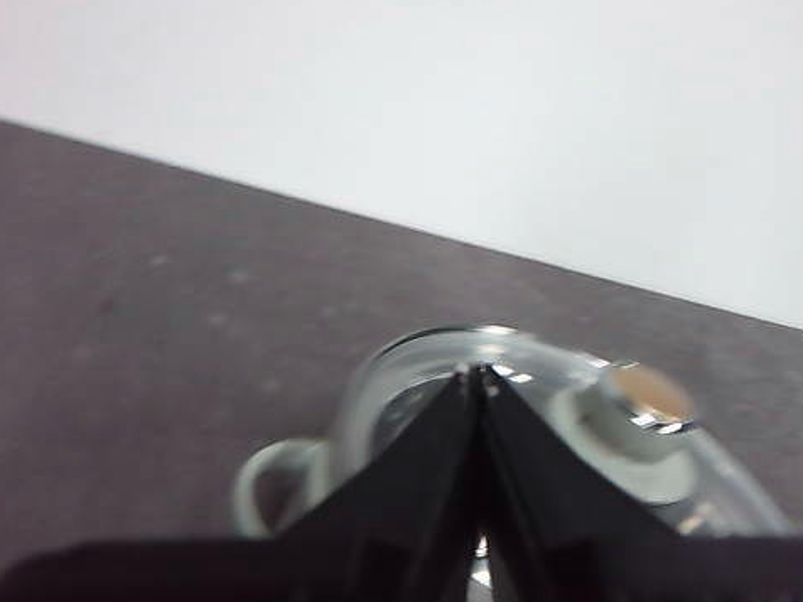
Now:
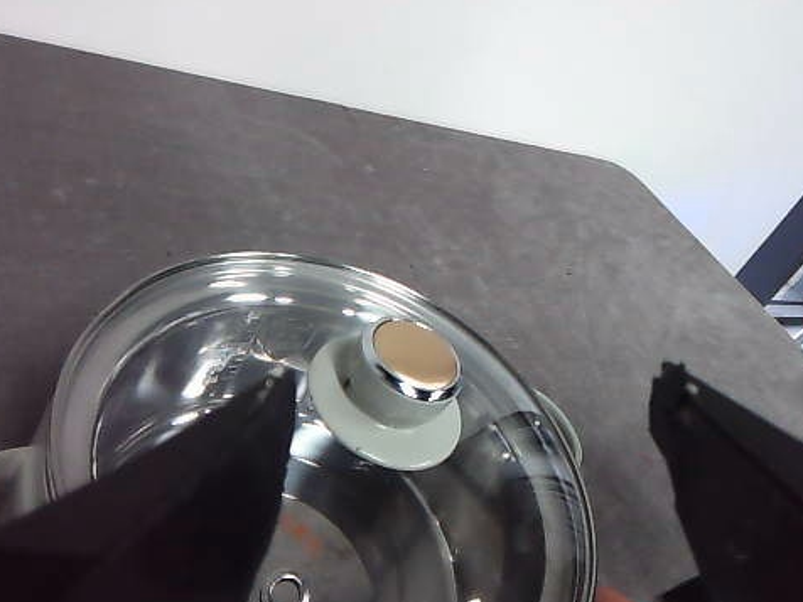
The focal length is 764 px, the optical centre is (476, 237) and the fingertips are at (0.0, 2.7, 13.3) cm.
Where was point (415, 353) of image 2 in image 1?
[650, 394]
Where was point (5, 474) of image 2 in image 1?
[299, 462]
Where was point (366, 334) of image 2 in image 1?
[603, 374]
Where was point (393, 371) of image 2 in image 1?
[630, 406]
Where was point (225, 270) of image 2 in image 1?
[471, 342]
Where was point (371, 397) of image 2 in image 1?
[610, 426]
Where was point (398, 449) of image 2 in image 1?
[636, 481]
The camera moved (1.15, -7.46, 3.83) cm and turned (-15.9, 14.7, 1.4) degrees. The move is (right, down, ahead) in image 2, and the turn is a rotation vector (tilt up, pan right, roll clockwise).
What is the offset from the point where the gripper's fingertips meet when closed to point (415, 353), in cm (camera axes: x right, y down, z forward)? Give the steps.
Same point in image 1: (650, 394)
Lens distortion: small
Corrected for the turn = (650, 394) rotated by (15.9, -14.7, -1.4) degrees = (450, 176)
Shift in y = 176 - 353 = -177 px
Pixels from centre = 176 - 237 = -61 px
Depth = (focal length * move down - pixels from centre * move ahead) / shift = (764 * (-7.46) - (-61) * 3.83) / (-177) = (-5699.44 - (-233.63)) / (-177) = -5465.81 / (-177) = 30.9 cm
Right of the camera = (x - centre x) * depth / focal length = (415 - 476) * 30.9 / 764 = -2.5 cm
Down from the camera = (y - centre y) * depth / focal length = (353 - 237) * 30.9 / 764 = 4.7 cm
Offset = (right, down, depth) - fingertips = (-2.5, 4.7, 30.9) - (0.0, 2.7, 13.3) = (-2.5, 2.0, 17.6) cm
Between the fingers? no
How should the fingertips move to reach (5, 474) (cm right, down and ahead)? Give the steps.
Same point in image 1: (299, 462)
Lens distortion: small
Corrected for the turn = (299, 462) rotated by (15.9, -14.7, -1.4) degrees = (90, 260)
Shift in y = 260 - 474 = -214 px
Pixels from centre = 260 - 237 = 23 px
Depth = (focal length * move down - pixels from centre * move ahead) / shift = (764 * (-7.46) - 23 * 3.83) / (-214) = (-5699.44 - 88.09) / (-214) = -5787.53 / (-214) = 27.0 cm
Right of the camera = (x - centre x) * depth / focal length = (5 - 476) * 27.0 / 764 = -16.6 cm
Down from the camera = (y - centre y) * depth / focal length = (474 - 237) * 27.0 / 764 = 8.4 cm
Offset = (right, down, depth) - fingertips = (-16.6, 8.4, 27.0) - (0.0, 2.7, 13.3) = (-16.6, 5.7, 13.7) cm
Between the fingers? no
